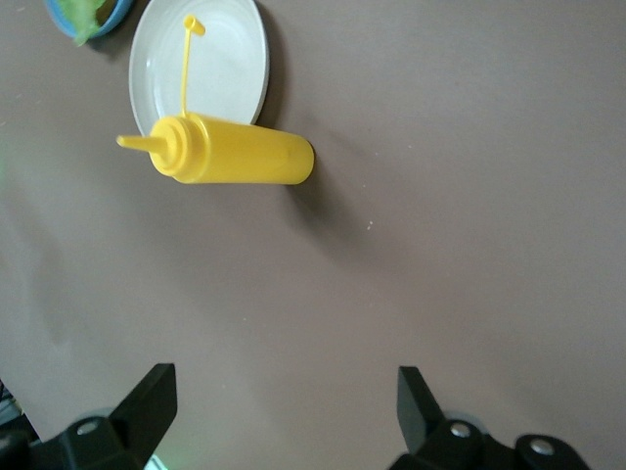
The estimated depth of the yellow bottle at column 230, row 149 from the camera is 26.1 cm.
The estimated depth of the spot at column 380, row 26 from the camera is 31.7 cm.
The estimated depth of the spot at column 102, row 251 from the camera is 54.8 cm.
